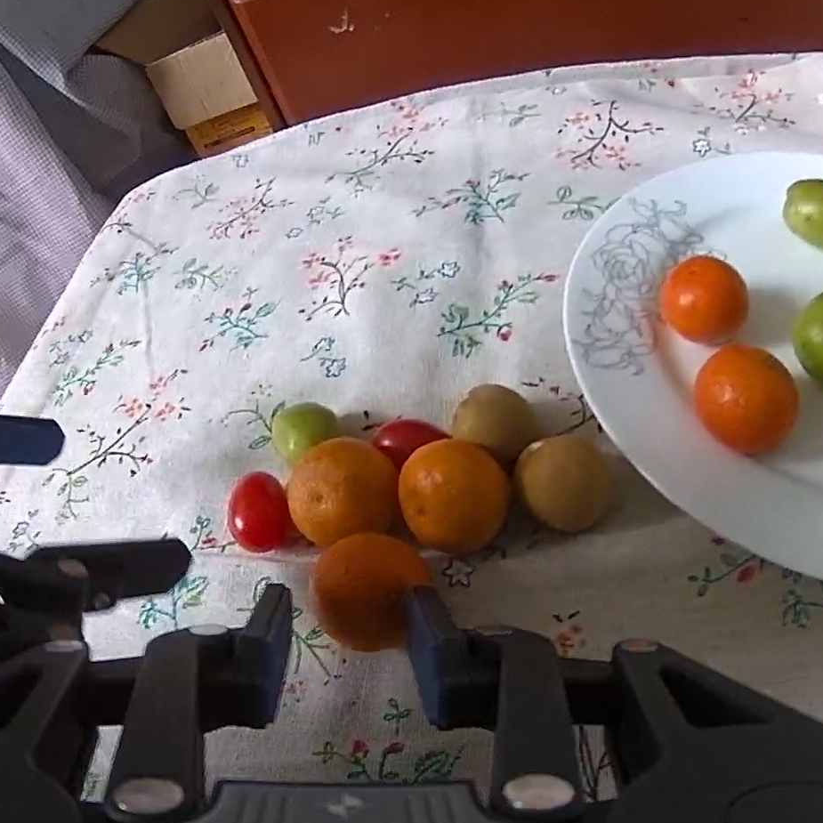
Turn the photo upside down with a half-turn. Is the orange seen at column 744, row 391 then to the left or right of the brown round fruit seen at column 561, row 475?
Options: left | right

left

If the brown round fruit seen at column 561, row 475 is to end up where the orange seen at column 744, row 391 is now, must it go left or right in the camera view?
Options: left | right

right

